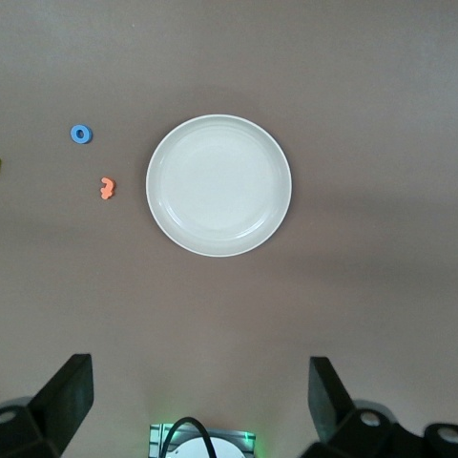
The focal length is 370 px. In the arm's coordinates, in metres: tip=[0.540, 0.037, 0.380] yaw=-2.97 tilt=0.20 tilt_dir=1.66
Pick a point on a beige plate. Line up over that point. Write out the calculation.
Beige plate: at (219, 186)
Spot straight below the gripper: (222, 189)
Offset right in the image ≈ -0.003 m
Offset up in the image ≈ 0.005 m
Image right, in the arm's axes = (cos(yaw), sin(yaw)) = (cos(-2.97), sin(-2.97)) = (-0.985, -0.171)
Image up, in the arm's axes = (-sin(yaw), cos(yaw)) = (0.171, -0.985)
Move = offset right · image right + offset up · image up = -0.003 · (-0.985, -0.171) + 0.005 · (0.171, -0.985) = (0.004, -0.004) m
Target = tip + move = (0.540, 0.037) + (0.004, -0.004) = (0.544, 0.033) m
Length of the move = √(0.004² + (-0.004)²) = 0.006 m
Lined up before the move (within 0.02 m)? 0.006 < 0.02, so yes
